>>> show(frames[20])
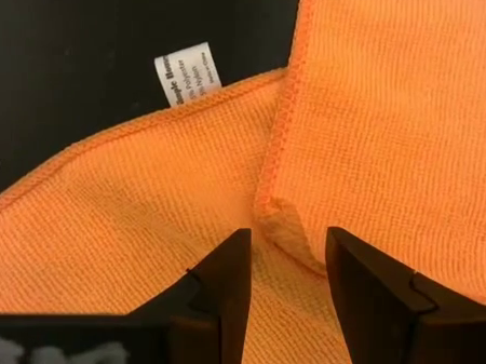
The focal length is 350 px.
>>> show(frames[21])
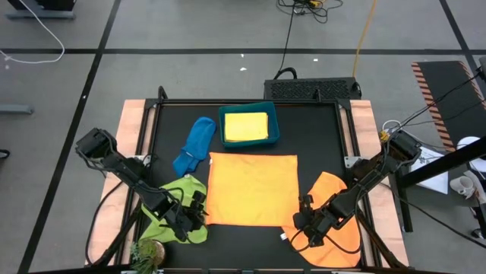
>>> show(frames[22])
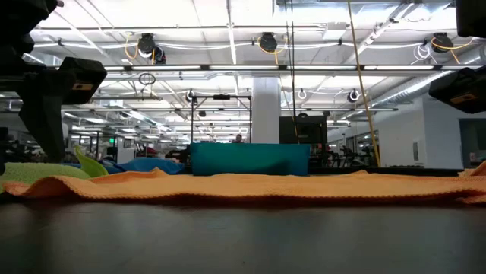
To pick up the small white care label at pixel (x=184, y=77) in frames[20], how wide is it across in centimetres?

Maybe 2.1cm.

